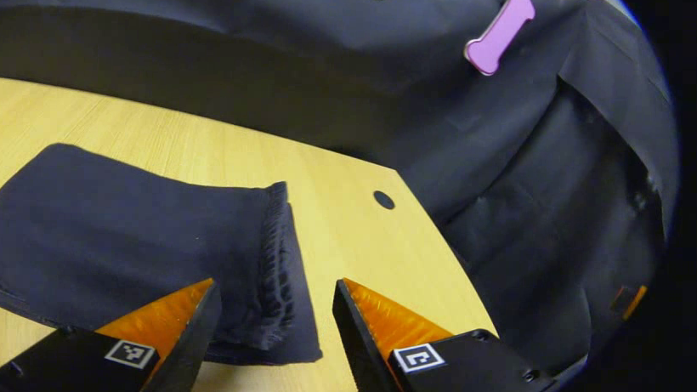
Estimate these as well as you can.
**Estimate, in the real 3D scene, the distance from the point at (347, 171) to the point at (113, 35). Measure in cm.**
The point at (113, 35) lies at a distance from the point at (347, 171) of about 53.3 centimetres.

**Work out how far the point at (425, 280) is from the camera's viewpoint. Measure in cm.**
The estimated depth of the point at (425, 280) from the camera is 47.7 centimetres.

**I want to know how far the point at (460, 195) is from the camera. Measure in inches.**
The distance between the lens and the point at (460, 195) is 34.0 inches.

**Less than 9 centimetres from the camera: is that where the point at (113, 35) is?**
no

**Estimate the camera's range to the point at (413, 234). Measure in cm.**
From the viewpoint of this photo, the point at (413, 234) is 57.3 centimetres away.

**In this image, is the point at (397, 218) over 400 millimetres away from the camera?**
yes

